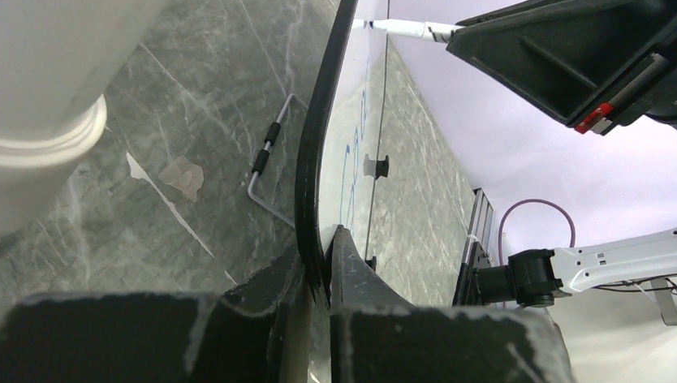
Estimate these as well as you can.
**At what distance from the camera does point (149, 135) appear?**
About 27 cm.

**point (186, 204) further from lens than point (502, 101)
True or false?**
false

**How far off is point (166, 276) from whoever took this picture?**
It's roughly 25 cm from the lens.

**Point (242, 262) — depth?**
It's 30 cm away.

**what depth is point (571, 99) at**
Its depth is about 19 cm.

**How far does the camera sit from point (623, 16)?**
I'd estimate 17 cm.

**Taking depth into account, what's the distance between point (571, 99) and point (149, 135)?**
29 cm or so.

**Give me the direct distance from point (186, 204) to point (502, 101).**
About 68 cm, straight-line.

